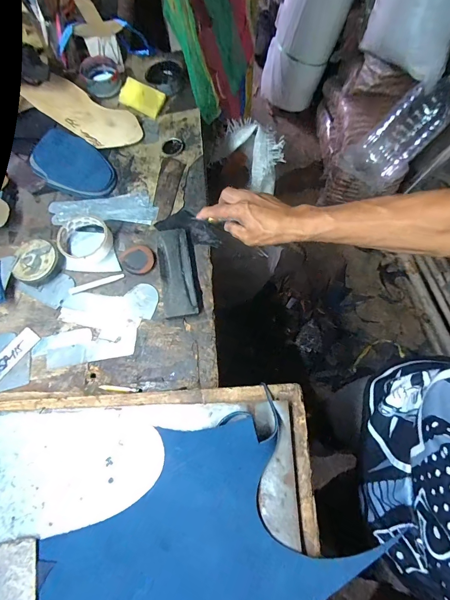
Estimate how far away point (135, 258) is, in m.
0.526
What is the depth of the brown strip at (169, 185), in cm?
60.5
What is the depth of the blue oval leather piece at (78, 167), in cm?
60.8
